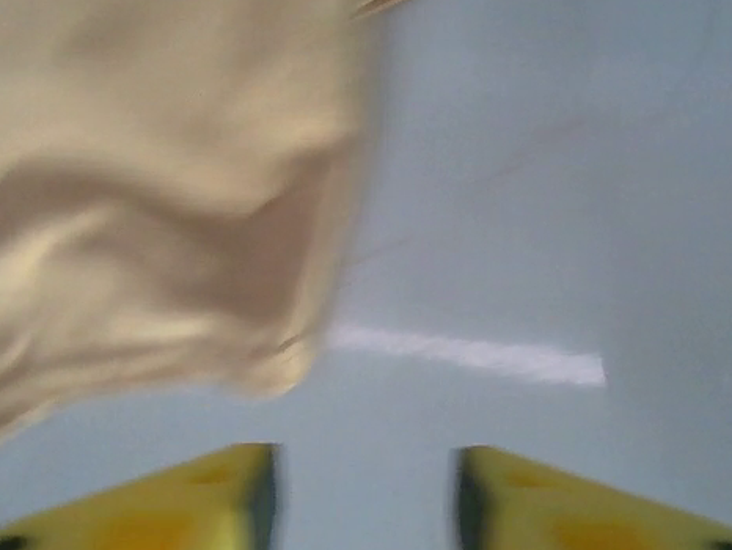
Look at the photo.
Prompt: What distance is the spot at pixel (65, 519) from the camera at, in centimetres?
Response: About 6.9 cm.

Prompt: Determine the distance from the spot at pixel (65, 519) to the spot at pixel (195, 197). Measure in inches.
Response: About 5.2 in.

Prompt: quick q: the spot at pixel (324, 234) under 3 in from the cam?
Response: No.

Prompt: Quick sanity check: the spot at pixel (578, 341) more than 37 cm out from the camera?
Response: No.

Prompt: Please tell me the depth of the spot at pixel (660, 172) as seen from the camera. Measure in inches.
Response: About 6.1 in.

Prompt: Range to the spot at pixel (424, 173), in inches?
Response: About 6.7 in.

